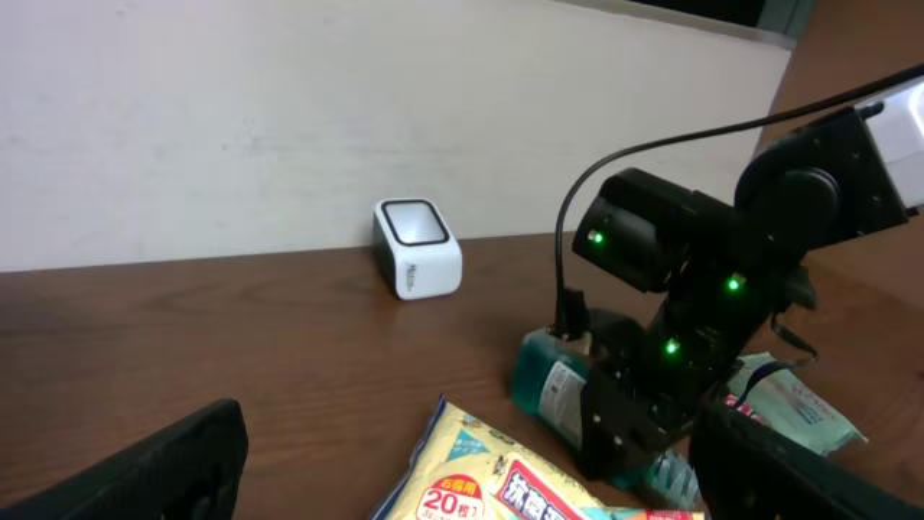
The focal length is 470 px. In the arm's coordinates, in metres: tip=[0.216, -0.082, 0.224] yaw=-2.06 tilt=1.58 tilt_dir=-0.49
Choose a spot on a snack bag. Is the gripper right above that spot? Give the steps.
Snack bag: pixel (477, 478)
Where the gripper would land: below the image
Gap right in the image ≈ 0.033 m
Gap up in the image ≈ 0.133 m
Image right, in the arm's axes = (cos(yaw), sin(yaw)) = (cos(-2.06), sin(-2.06)) = (-0.470, -0.883)
Image up, in the arm's axes = (-sin(yaw), cos(yaw)) = (0.883, -0.470)
Move = gap right · image right + gap up · image up = 0.033 · (-0.470, -0.883) + 0.133 · (0.883, -0.470) = (0.102, -0.092) m
Goal = tip + move = (0.216, -0.082) + (0.102, -0.092) = (0.318, -0.174) m
Length of the move = √(0.102² + (-0.092)²) = 0.137 m
Lined up (within 0.02 m)? 0.137 ≥ 0.02, so no
